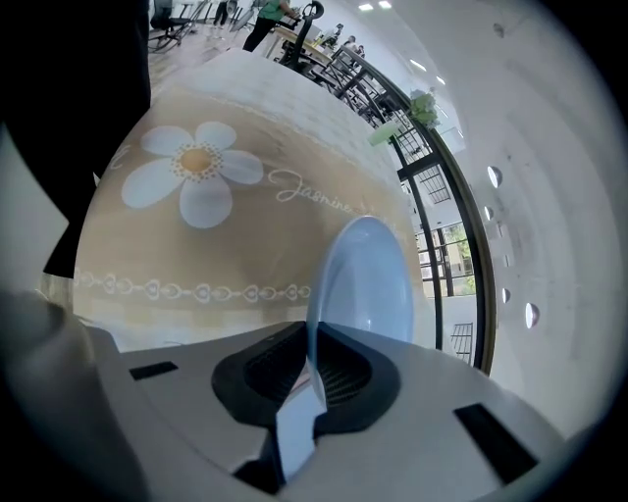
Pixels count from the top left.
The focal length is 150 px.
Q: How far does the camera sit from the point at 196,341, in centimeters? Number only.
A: 11.0
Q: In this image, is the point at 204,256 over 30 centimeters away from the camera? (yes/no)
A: No.
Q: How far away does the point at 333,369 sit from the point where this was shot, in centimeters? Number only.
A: 7.9
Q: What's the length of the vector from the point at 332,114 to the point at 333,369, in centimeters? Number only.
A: 60.8
